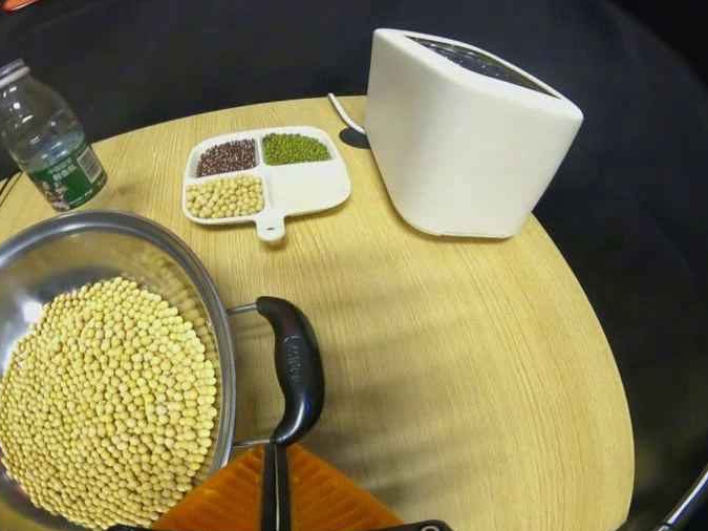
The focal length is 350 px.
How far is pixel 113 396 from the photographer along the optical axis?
0.16 meters

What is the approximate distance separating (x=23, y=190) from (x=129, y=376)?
17.00 inches

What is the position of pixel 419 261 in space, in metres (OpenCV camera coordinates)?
(0.052, -0.004, 0.262)

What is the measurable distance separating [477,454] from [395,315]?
12.1cm

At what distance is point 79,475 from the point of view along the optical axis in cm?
11.5

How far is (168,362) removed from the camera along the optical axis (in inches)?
6.98

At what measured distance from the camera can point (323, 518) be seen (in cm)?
7.2

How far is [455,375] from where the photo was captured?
20.4 centimetres

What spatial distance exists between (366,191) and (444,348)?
0.585ft

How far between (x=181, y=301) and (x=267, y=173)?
6.57 inches

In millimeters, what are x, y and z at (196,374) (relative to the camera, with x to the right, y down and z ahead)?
(-92, 73, 173)

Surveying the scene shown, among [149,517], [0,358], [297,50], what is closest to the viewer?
[149,517]

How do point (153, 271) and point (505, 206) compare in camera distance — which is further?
point (505, 206)

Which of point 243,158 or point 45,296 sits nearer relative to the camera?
point 45,296

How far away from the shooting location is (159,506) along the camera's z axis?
11.7 cm

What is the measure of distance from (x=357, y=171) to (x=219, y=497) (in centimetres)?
32.5

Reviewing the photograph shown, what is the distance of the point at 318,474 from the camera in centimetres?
9.8

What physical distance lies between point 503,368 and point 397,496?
11.9cm

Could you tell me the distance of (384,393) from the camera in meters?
0.19

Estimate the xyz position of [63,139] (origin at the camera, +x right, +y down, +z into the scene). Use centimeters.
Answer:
(-20.3, -11.9, 16.3)

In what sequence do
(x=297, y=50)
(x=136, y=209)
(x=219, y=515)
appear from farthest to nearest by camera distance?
(x=297, y=50) > (x=136, y=209) > (x=219, y=515)

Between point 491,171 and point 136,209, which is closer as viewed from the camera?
point 491,171

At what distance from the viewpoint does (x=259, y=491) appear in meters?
0.08
